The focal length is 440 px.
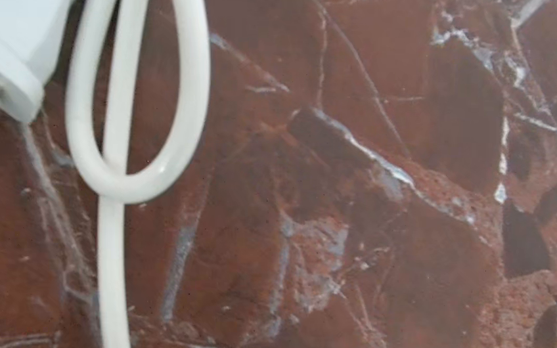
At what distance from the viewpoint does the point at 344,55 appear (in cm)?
14.5

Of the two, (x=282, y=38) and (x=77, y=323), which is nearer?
(x=77, y=323)

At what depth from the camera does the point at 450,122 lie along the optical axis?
0.553 feet

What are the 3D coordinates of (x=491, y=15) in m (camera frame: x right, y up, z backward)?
(0.068, 0.048, -0.184)

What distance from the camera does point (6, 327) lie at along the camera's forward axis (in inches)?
3.27

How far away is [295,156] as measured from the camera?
0.433 ft

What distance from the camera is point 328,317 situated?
134mm

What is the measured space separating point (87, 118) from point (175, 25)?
0.034 metres

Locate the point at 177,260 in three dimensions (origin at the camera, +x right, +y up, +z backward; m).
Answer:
(-0.025, -0.020, -0.108)

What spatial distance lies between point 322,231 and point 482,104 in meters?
0.078

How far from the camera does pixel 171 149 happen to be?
0.328ft

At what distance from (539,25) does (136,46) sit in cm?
15.6

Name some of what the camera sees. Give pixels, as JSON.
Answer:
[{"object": "cord", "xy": [119, 327]}]

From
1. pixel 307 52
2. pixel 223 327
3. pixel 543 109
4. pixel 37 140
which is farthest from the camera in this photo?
pixel 543 109

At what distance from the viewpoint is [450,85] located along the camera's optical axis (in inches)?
6.68

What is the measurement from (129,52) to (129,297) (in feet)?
0.178

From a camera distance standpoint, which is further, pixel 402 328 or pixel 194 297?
pixel 402 328

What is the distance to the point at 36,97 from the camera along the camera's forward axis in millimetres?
81
